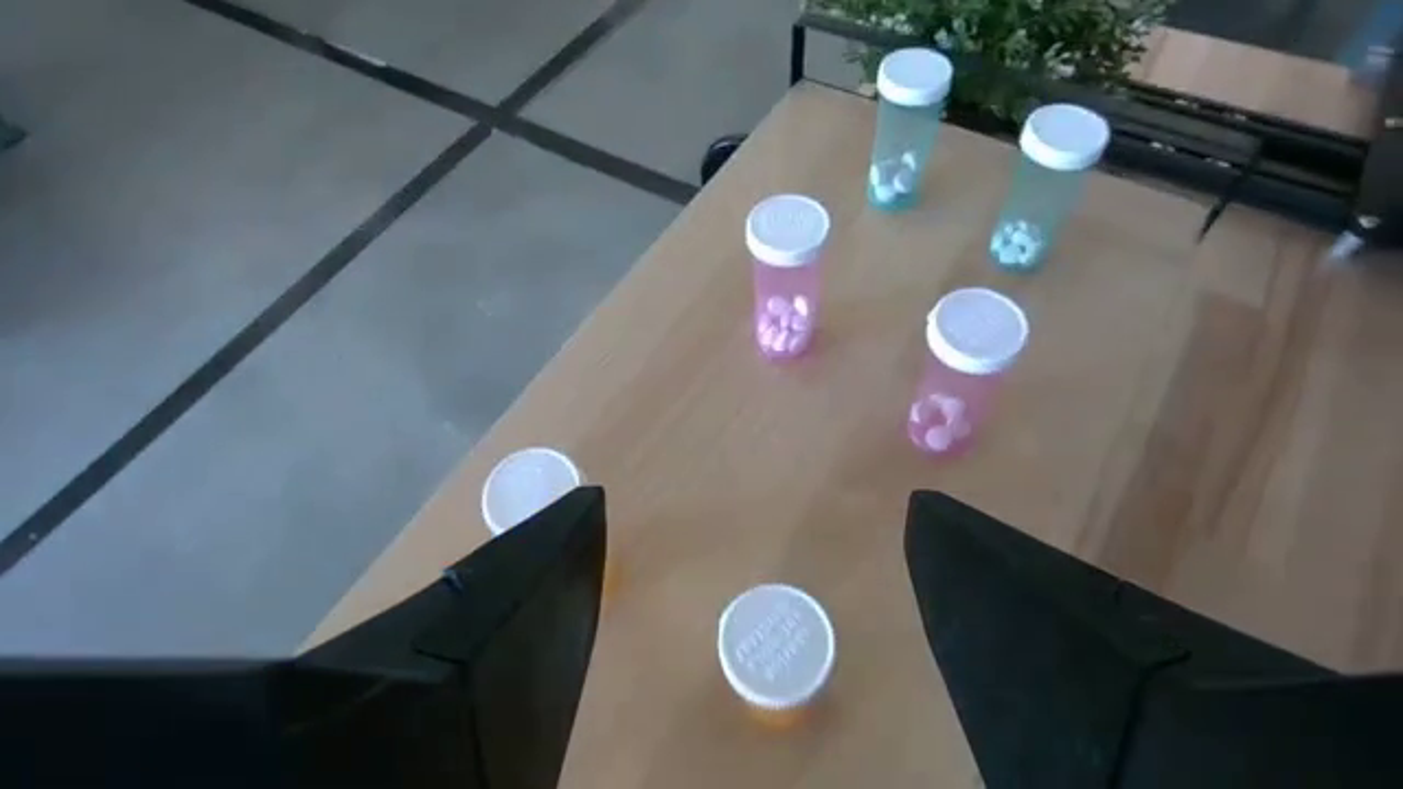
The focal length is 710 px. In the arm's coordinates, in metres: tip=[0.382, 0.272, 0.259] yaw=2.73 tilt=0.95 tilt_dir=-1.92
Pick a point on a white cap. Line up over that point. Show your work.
White cap: at (777, 627)
Where the gripper would land: (778, 636)
Offset right in the picture ≈ -0.001 m
Offset up in the picture ≈ 0.002 m
Picture right, in the arm's axes = (cos(yaw), sin(yaw)) = (cos(2.73), sin(2.73)) = (-0.916, 0.400)
Picture up, in the arm's axes = (-sin(yaw), cos(yaw)) = (-0.400, -0.916)
Move = offset right × picture right + offset up × picture up = -0.001 × (-0.916, 0.400) + 0.002 × (-0.400, -0.916) = (0.000, -0.002) m
Target = tip + move = (0.382, 0.272) + (0.000, -0.002) = (0.382, 0.270) m
Length of the move = √(0.000² + (-0.002)²) = 0.002 m
Lined up to begin with (within 0.02 m)? 0.002 < 0.02, so yes
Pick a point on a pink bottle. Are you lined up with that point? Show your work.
Pink bottle: at (976, 325)
Where the gripper would land: (778, 636)
Offset right in the picture ≈ 0.060 m
Offset up in the picture ≈ 0.084 m
Picture right, in the arm's axes = (cos(yaw), sin(yaw)) = (cos(2.73), sin(2.73)) = (-0.916, 0.400)
Picture up, in the arm's axes = (-sin(yaw), cos(yaw)) = (-0.400, -0.916)
Move = offset right × picture right + offset up × picture up = 0.060 × (-0.916, 0.400) + 0.084 × (-0.400, -0.916) = (-0.089, -0.053) m
Target = tip + move = (0.382, 0.272) + (-0.089, -0.053) = (0.293, 0.219) m
Length of the move = √((-0.089)² + (-0.053)²) = 0.104 m
Lined up (within 0.02 m)? 0.104 ≥ 0.02, so no
